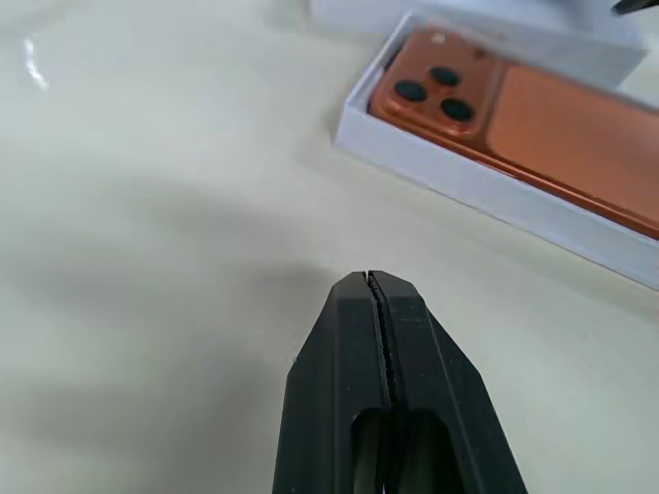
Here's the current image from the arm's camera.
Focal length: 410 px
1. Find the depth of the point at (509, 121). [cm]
16.1
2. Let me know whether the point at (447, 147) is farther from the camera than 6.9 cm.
yep
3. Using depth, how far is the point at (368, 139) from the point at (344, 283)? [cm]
9.1
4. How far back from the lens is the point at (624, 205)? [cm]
14.5
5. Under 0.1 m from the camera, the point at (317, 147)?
nope
